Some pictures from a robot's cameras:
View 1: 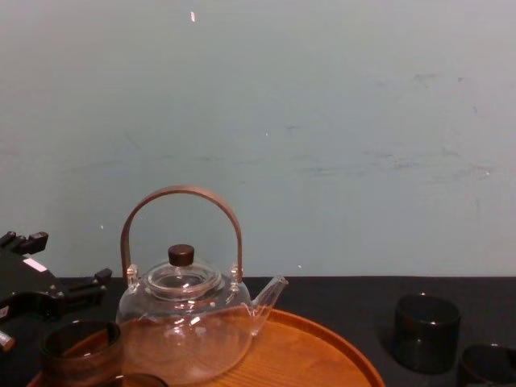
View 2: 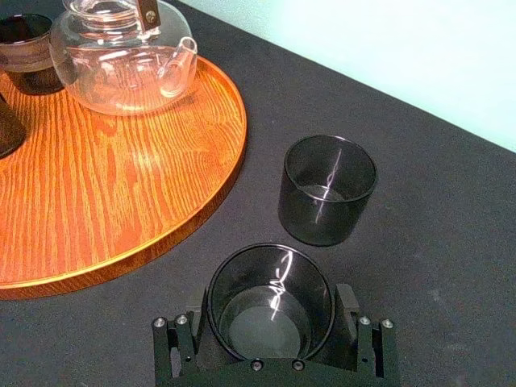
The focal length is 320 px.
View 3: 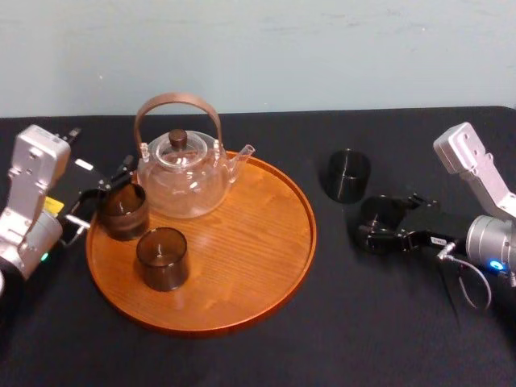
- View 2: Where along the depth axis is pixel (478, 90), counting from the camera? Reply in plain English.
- 32.1 centimetres from the camera.
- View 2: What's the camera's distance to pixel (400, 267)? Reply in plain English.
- Maybe 23.8 centimetres.
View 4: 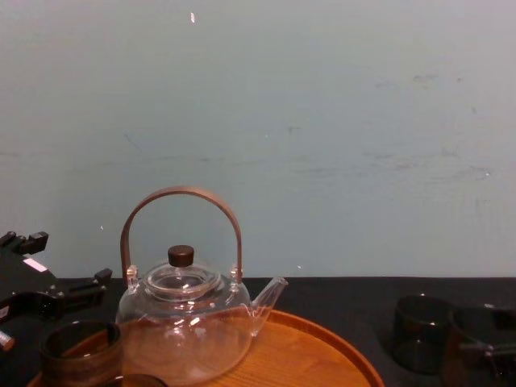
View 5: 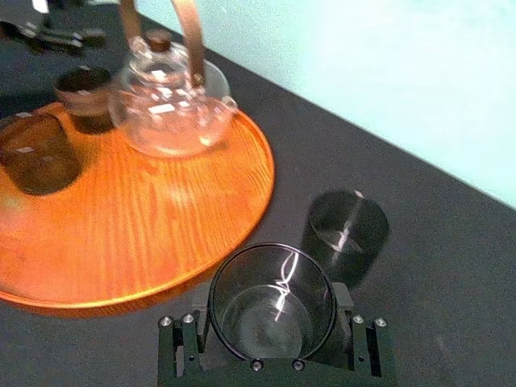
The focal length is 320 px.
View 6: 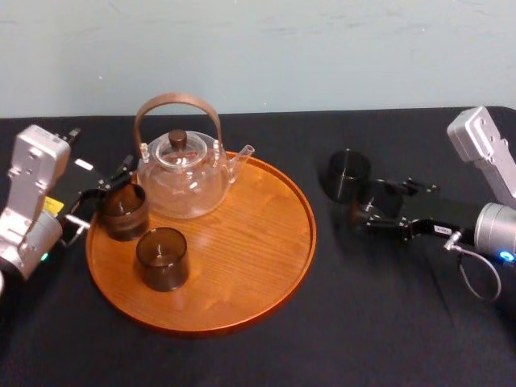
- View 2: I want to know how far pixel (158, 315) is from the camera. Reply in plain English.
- Estimated at 21.1 centimetres.
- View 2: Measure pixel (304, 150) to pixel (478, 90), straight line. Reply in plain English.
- 21.1 centimetres or so.
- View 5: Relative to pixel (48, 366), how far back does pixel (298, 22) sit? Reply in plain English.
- It's 21.6 centimetres farther away.
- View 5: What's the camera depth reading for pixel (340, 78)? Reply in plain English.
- Roughly 43.8 centimetres.
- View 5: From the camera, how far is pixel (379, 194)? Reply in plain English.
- 35.6 centimetres.
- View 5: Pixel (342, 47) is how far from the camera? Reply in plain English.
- Somewhere near 41.2 centimetres.
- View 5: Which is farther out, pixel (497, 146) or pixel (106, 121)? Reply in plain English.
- It would be pixel (106, 121).
